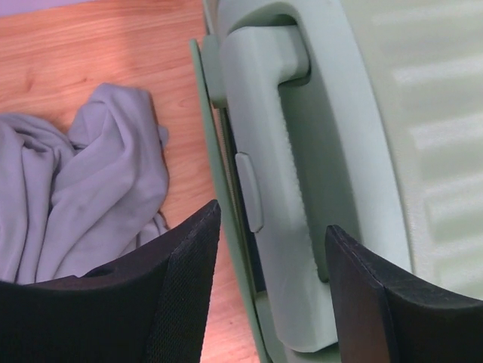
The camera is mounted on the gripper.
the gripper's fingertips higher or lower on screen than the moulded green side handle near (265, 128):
lower
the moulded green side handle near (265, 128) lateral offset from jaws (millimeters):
left by 4
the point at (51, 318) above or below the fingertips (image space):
below
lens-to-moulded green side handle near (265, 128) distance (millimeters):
156
